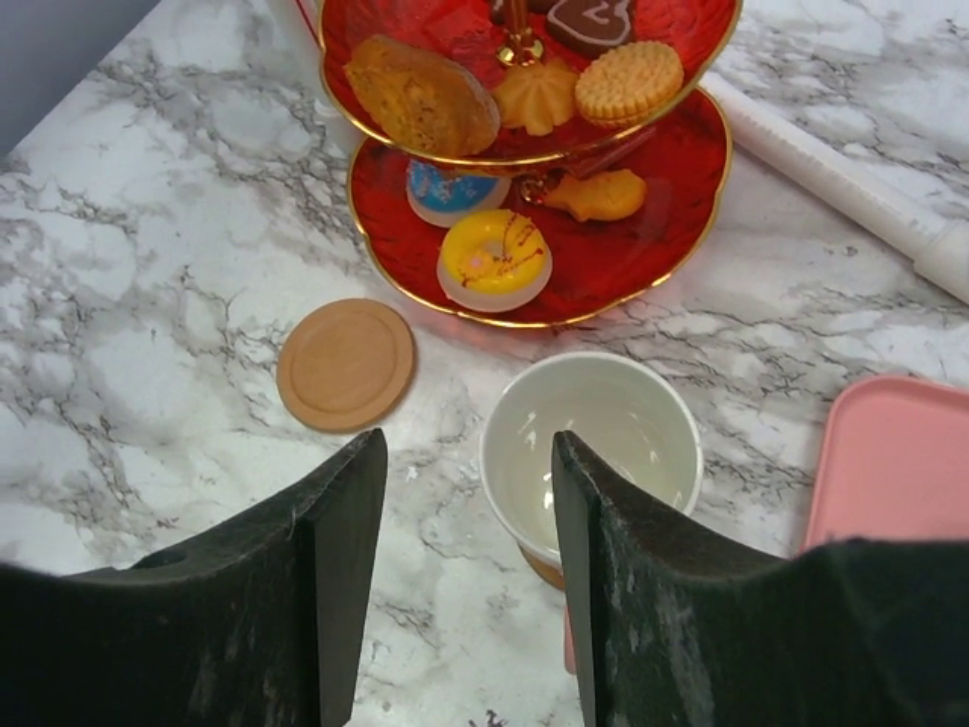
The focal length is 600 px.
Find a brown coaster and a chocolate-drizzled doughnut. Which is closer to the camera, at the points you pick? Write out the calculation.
Brown coaster: pixel (344, 370), depth ≈ 36.8 cm
Chocolate-drizzled doughnut: pixel (586, 26), depth ≈ 28.7 cm
Depths: 28.7 < 36.8
Answer: chocolate-drizzled doughnut
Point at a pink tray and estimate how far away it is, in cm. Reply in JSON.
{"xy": [894, 468], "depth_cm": 29.7}
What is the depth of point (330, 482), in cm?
11.2
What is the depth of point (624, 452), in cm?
24.1
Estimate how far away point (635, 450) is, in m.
0.240
